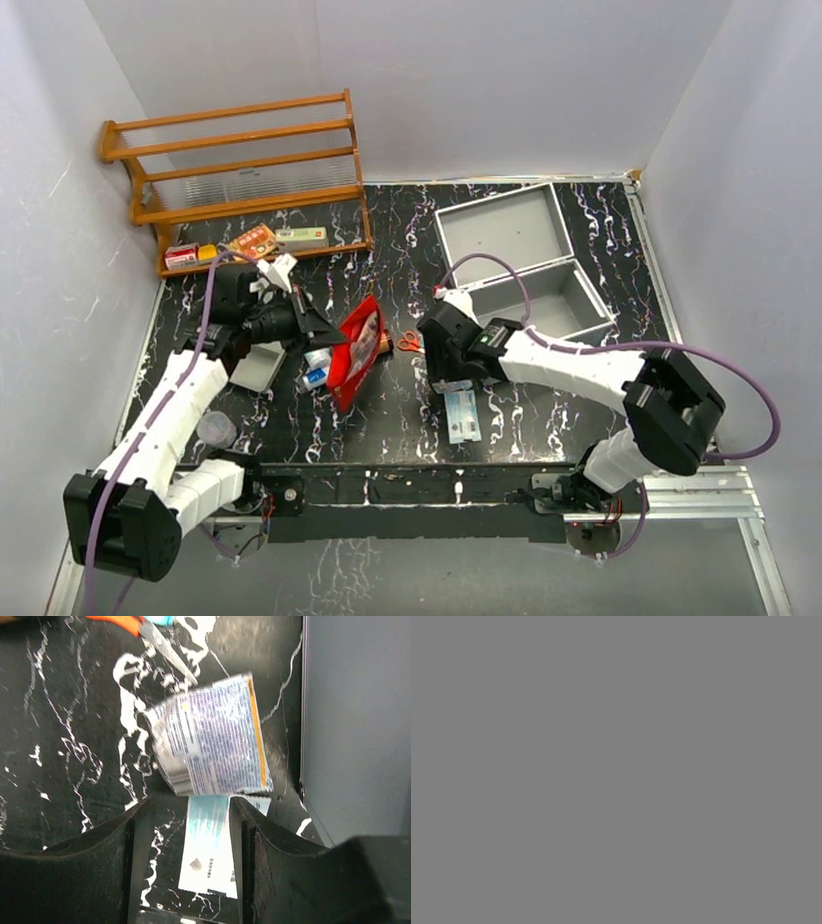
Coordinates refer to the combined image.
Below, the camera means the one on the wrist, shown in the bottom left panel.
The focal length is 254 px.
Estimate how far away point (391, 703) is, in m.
0.067
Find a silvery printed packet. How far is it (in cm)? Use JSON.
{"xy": [208, 744], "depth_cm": 16.0}
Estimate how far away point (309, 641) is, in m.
0.134
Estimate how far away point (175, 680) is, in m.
0.159
